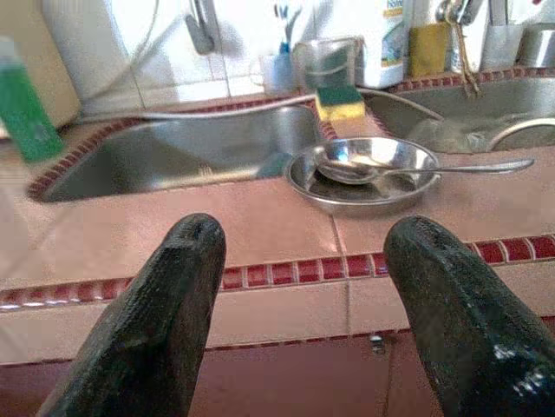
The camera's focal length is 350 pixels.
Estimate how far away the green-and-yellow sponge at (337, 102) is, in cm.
52.9
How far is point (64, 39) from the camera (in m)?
0.677
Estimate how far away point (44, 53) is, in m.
0.615
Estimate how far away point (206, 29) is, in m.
0.654
